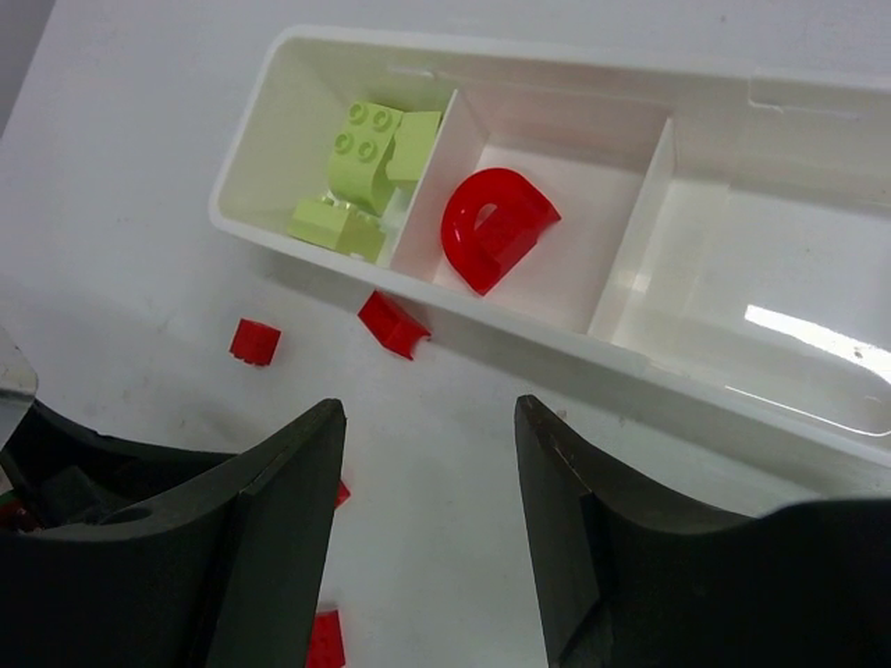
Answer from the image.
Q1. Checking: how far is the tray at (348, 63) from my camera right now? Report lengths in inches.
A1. 9 inches

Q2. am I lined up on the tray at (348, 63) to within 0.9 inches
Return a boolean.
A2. False

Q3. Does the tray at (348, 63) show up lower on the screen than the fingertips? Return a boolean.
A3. False

